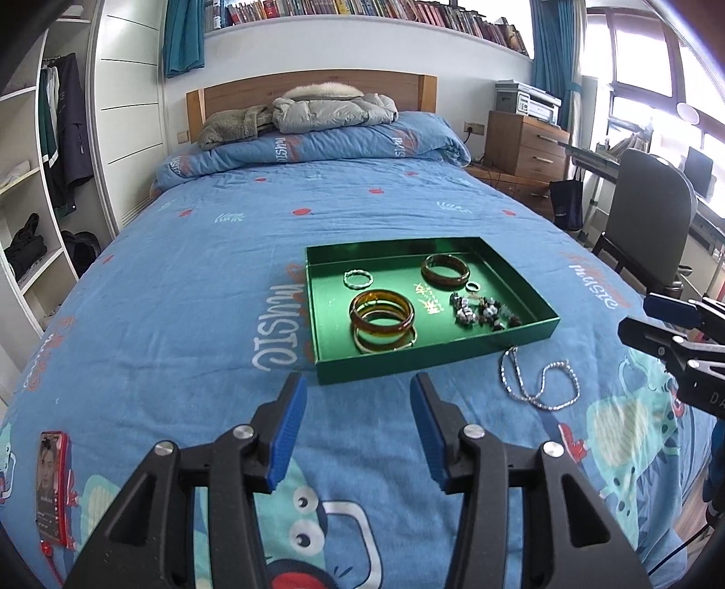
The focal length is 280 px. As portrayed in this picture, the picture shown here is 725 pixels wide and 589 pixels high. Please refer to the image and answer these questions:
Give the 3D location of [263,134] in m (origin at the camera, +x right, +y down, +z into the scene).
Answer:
(-0.440, -0.791, 1.058)

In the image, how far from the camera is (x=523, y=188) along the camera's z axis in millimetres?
1502

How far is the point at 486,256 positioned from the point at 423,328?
0.212m

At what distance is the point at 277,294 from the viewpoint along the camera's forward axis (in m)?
0.366

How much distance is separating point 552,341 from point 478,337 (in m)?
0.136

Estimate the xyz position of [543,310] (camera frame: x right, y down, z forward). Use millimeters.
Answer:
(247, 6, 313)

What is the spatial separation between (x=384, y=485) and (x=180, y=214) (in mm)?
834

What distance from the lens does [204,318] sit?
1.077ft

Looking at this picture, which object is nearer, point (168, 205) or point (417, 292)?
point (417, 292)

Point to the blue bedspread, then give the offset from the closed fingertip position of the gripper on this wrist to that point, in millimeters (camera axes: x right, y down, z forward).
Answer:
(203,281), offset (-249, -74, 266)

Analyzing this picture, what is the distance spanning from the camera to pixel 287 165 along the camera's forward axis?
108.0 cm

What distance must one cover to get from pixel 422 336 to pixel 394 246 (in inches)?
6.97

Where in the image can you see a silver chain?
(543, 386)

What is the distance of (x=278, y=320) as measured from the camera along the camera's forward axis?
1.072 feet

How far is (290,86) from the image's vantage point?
1.233 metres

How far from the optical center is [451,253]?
45.4 cm

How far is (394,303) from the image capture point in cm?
33.8

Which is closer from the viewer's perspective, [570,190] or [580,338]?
[580,338]

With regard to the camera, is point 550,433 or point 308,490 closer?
point 308,490
